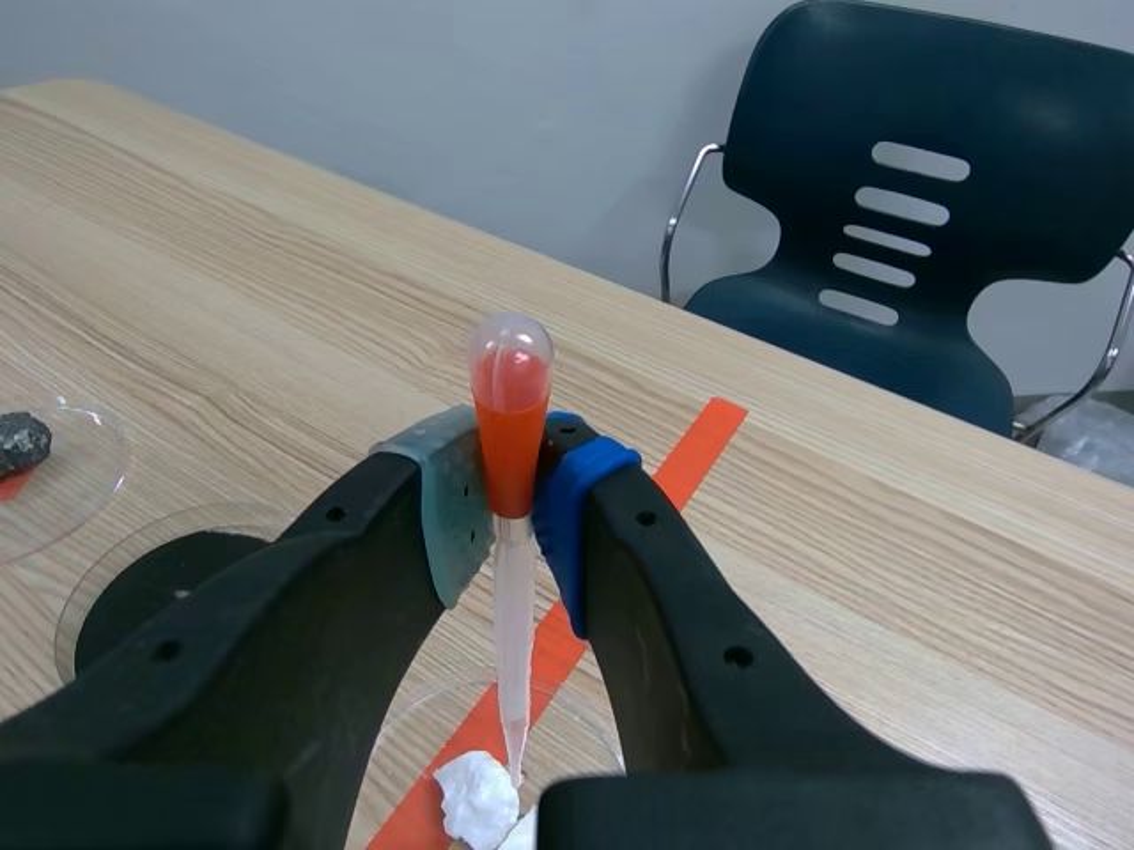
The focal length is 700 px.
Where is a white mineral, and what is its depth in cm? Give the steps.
Location: (473, 801)
Endpoints: (441, 808), (516, 793)
Size in pixels = sqrt((516 - 441)^2 + (808 - 793)^2) = 76 px
Physical size: about 2.2 cm
Depth = focal length * physical size / size in pixels = 700 * 2.2 / 76 = 20.3 cm
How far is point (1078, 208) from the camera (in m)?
0.717
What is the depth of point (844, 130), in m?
0.789
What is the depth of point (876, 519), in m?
0.306
